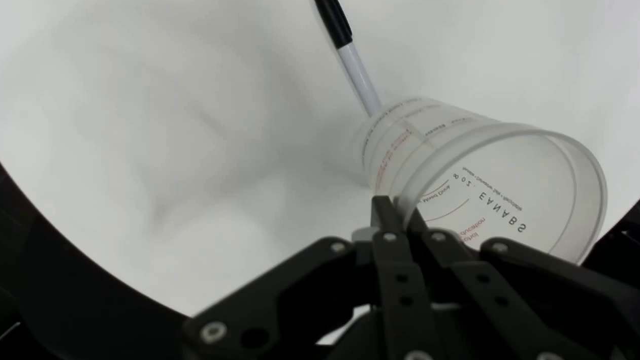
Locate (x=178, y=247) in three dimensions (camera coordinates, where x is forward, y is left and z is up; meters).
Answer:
(0.345, 0.131, -0.062)

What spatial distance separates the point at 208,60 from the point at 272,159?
9.2 centimetres

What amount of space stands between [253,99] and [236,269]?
0.528 ft

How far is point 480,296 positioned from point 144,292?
1.154 feet

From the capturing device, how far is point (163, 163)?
0.318 meters

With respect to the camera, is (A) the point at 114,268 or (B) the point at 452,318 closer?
(B) the point at 452,318

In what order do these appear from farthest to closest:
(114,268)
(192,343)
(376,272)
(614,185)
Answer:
1. (114,268)
2. (614,185)
3. (376,272)
4. (192,343)

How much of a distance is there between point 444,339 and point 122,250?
33.8 centimetres

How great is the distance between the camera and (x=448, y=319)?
0.091 metres

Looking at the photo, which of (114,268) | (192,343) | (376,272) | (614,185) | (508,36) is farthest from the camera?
(114,268)

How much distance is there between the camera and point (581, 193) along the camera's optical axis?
167 millimetres

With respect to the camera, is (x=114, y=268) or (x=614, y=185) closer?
(x=614, y=185)

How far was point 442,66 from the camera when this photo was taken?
285 millimetres

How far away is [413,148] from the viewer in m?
0.168

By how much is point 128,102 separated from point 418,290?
0.949 ft

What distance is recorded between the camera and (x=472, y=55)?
0.283m

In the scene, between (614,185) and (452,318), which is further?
(614,185)

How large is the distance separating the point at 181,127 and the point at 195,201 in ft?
0.217

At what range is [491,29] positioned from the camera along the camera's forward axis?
0.905 ft

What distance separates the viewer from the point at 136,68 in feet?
0.960

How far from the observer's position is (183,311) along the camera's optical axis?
0.368 metres

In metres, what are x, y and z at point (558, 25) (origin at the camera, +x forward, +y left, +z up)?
(0.274, -0.177, 0.115)

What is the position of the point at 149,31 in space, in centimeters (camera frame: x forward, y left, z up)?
(28.3, 12.9, 11.2)
